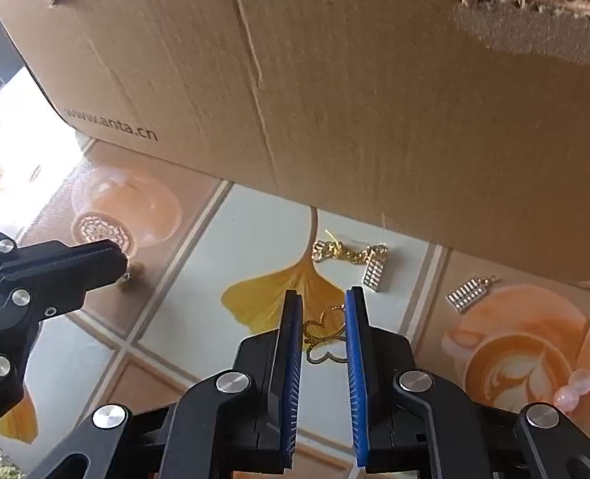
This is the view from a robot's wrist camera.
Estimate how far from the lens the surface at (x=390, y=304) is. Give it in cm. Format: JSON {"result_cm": 14.4}
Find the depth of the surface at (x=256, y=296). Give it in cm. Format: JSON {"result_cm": 15.2}
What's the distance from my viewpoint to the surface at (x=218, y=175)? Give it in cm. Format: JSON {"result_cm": 17.9}
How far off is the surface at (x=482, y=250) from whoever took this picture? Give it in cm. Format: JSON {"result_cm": 14.1}
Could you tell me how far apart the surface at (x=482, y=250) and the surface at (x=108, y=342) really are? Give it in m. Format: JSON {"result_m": 0.151}
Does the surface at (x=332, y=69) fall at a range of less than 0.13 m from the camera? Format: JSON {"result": true}
